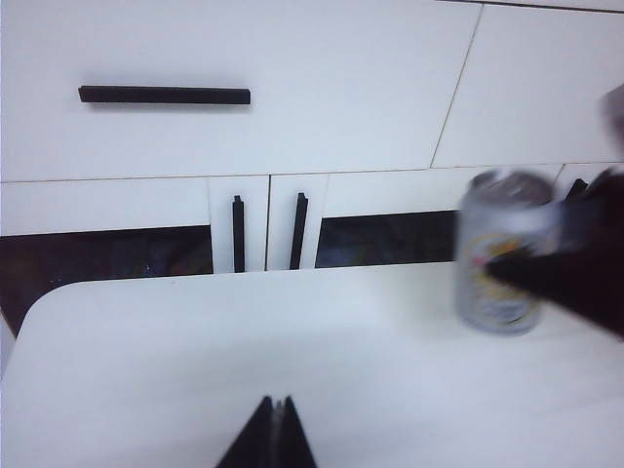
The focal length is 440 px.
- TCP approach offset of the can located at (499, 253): 18 cm
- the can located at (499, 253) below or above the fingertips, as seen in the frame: above
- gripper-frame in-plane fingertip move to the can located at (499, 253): right: 12 cm, then down: 7 cm
